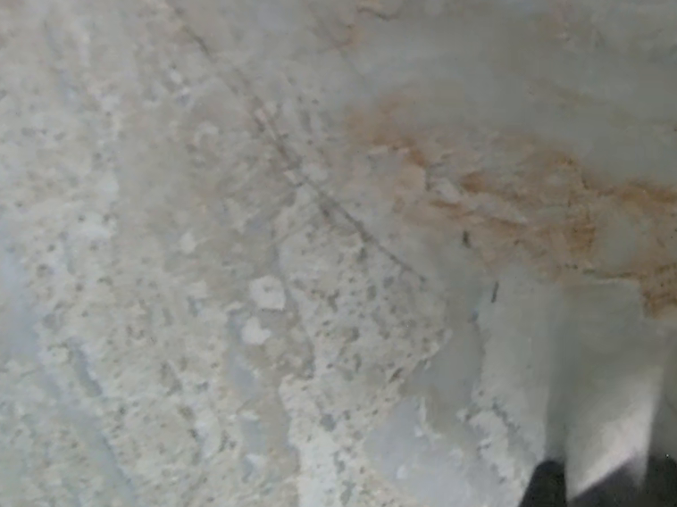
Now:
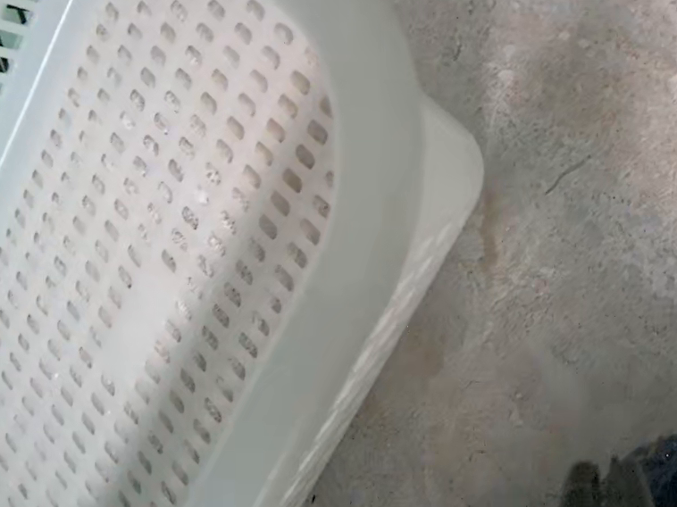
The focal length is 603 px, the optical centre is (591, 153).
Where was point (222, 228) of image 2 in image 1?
out of view
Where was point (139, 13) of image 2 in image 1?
out of view
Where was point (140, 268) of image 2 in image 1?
out of view
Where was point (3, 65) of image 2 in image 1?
out of view
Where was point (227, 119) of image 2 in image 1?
out of view
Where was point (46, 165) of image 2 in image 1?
out of view
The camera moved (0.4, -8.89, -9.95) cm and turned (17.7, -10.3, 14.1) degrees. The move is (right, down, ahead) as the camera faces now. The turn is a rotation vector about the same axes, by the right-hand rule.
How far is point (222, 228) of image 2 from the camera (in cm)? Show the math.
Same point in image 1: out of view, so can't triangulate
Estimated depth ≈ 21.6 cm
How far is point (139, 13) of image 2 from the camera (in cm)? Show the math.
Same point in image 1: out of view, so can't triangulate
Estimated depth ≈ 22.9 cm
